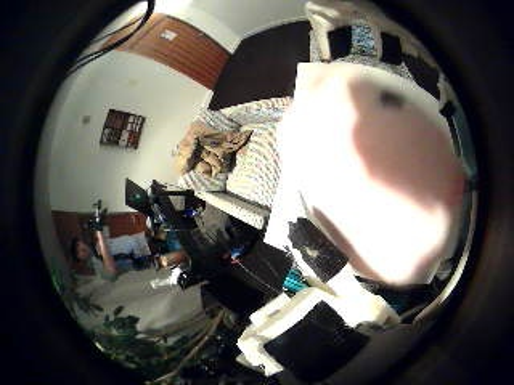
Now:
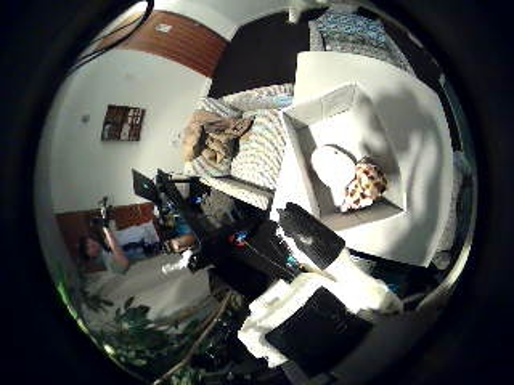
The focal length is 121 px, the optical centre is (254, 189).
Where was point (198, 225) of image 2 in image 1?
[191, 239]
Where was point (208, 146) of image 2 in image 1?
[203, 159]
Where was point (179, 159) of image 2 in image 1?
[176, 170]
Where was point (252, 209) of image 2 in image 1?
[248, 227]
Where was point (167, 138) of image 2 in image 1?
[166, 149]
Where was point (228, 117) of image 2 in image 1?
[226, 131]
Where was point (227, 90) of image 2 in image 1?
[226, 103]
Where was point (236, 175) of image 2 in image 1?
[232, 191]
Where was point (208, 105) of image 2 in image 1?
[205, 116]
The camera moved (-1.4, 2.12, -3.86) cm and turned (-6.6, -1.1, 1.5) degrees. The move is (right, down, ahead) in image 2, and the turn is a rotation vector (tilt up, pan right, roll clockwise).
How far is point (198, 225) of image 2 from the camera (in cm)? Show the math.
Same point in image 1: (191, 239)
Lens distortion: too large to triangulate
Estimated depth ≈ 75.2 cm
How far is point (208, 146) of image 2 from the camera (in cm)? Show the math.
Same point in image 1: (203, 159)
Lens distortion: small
Corrected for the turn = (203, 159) rotated by (6.6, 1.1, -1.5) degrees = (203, 145)
Parallax in x = 203 − 208 = -5 px, too small to triangulate
Estimated depth ≈ 82.9 cm
